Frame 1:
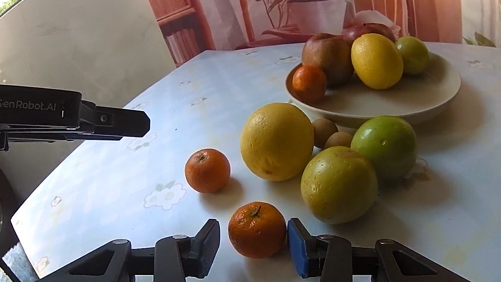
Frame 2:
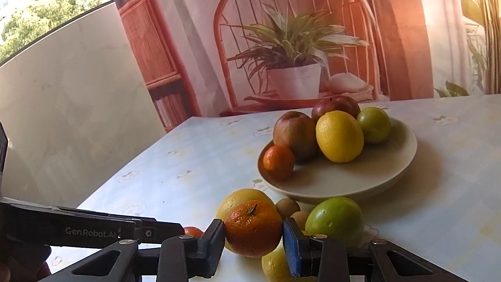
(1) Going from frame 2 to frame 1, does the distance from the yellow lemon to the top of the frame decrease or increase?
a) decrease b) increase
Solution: a
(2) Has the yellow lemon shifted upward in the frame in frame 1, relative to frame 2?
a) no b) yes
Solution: b
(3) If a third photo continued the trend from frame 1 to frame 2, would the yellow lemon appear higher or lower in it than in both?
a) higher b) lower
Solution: b
